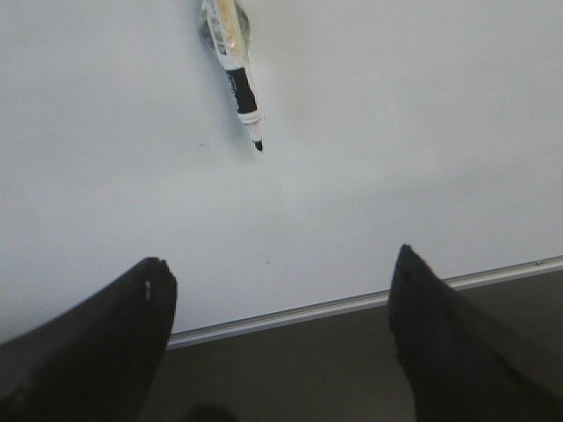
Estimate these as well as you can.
Input: Say which is nearer to the lens: the spot at (128, 212) or the spot at (276, 280).
Output: the spot at (128, 212)
Input: What's the depth to the spot at (157, 247)?
Output: 32.9 centimeters
Input: How far away from the viewer does the spot at (164, 235) sit?
Output: 32.4 centimeters
Input: What's the camera depth reading for the spot at (437, 71)?
Output: 29.1 centimeters
Input: Calculate the distance from the spot at (164, 235) to the spot at (238, 164).
Output: 8.0 centimeters
